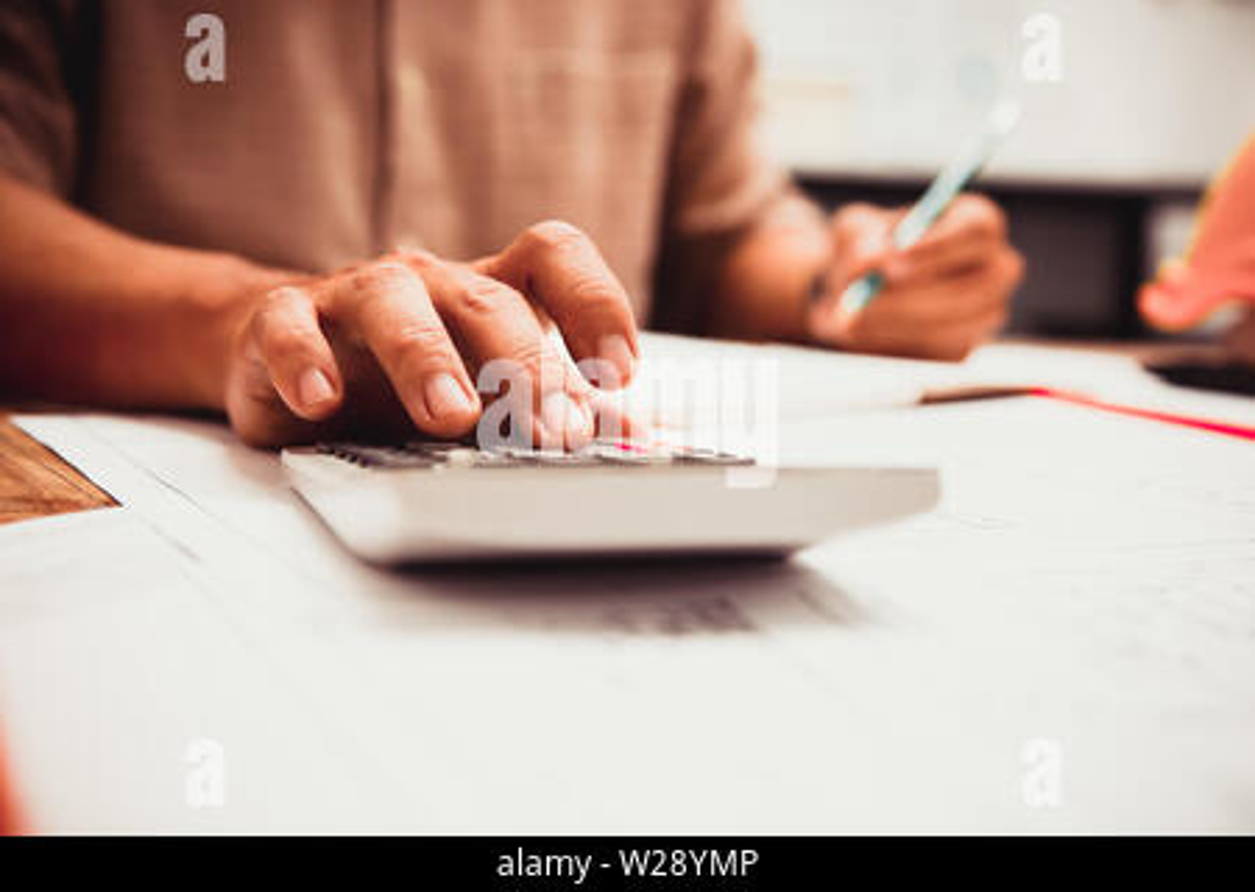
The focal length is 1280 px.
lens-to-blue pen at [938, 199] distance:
53.6 cm.
